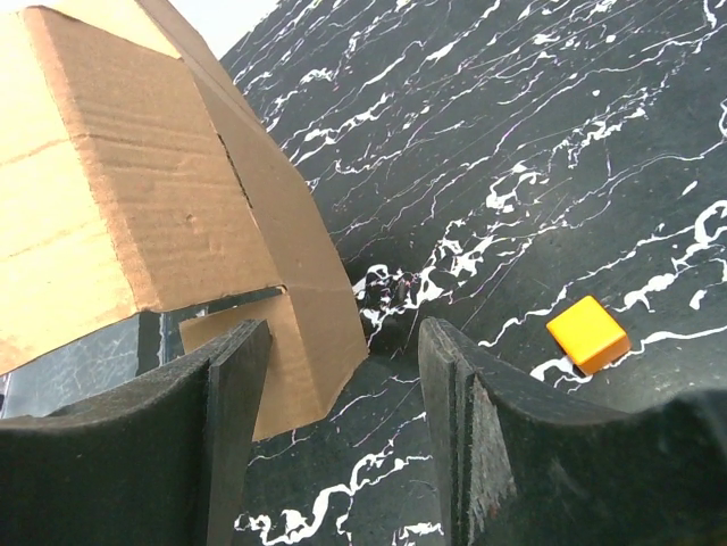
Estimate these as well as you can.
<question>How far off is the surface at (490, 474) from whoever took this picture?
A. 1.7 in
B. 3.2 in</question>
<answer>B</answer>
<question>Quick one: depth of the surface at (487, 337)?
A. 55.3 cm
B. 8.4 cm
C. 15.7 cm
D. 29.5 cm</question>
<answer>D</answer>
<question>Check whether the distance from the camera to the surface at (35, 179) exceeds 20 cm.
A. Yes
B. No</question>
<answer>B</answer>
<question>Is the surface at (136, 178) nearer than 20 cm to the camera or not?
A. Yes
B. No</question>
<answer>A</answer>
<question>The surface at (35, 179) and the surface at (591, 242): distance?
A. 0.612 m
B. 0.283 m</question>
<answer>B</answer>
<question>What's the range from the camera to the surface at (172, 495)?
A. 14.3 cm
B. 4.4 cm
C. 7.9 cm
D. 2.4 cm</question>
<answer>C</answer>
